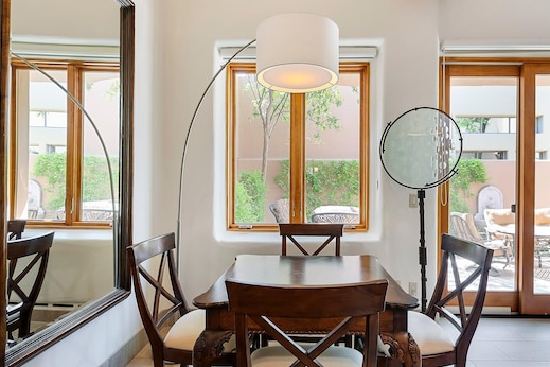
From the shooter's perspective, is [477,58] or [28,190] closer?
[28,190]

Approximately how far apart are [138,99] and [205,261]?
1.40 metres

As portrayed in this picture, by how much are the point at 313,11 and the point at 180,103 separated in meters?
1.36

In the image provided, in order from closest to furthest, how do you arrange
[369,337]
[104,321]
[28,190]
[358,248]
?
[369,337], [28,190], [104,321], [358,248]

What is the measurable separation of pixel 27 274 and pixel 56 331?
0.33 m

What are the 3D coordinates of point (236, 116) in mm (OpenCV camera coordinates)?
(-350, -626, 3502)

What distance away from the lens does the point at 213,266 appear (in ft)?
10.4

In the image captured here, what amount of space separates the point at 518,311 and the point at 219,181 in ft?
9.86

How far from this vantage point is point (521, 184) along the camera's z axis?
10.7 feet

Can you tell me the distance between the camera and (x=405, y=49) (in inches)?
122

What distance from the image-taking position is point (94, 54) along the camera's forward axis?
7.40 feet

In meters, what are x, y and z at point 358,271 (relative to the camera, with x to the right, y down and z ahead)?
(0.47, 0.49, 2.07)

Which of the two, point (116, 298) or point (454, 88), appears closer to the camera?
point (116, 298)

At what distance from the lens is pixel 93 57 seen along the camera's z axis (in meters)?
2.25

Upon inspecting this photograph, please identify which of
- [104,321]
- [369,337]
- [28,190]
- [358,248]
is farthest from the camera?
[358,248]

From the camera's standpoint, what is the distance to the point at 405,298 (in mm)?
1579

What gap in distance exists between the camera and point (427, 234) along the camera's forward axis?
307cm

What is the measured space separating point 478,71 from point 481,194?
45.2 inches

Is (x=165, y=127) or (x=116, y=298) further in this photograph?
(x=165, y=127)

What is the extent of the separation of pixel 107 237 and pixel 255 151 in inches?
60.4

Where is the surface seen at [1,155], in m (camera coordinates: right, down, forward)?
(-1.04, -0.11, 1.50)

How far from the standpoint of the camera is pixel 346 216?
3429 millimetres

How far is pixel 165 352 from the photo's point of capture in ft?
6.06
